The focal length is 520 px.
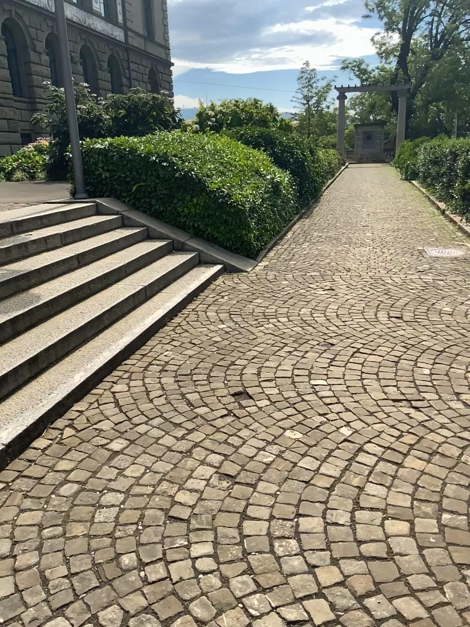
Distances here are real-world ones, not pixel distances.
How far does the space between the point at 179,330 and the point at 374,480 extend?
232 centimetres

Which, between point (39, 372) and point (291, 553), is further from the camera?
point (39, 372)

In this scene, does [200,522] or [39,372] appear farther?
[39,372]

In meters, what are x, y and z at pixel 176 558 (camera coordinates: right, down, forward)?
(-0.21, 0.94, 1.94)

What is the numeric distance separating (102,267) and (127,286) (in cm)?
37

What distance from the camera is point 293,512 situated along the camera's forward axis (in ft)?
7.08

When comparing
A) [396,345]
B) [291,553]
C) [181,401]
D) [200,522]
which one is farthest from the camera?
[396,345]

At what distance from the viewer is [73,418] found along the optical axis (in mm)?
2930

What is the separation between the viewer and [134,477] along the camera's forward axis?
2.43 m

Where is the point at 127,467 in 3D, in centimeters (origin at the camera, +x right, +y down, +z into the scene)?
(-51, 77, 250)

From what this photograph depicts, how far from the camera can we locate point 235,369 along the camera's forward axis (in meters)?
3.57

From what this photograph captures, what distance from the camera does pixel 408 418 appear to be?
2.85 meters

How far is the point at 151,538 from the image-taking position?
2035 millimetres

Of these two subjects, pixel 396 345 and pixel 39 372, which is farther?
pixel 396 345

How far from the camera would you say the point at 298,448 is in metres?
2.62

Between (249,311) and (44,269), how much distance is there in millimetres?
1866

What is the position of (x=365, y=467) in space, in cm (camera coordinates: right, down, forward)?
(61, 75, 244)

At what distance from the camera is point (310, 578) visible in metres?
1.82

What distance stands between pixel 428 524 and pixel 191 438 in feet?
4.01

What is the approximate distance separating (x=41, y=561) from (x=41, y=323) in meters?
2.03

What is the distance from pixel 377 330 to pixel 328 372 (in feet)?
3.26

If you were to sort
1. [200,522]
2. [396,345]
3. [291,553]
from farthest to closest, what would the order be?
[396,345], [200,522], [291,553]

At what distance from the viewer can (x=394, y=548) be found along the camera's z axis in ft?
6.36
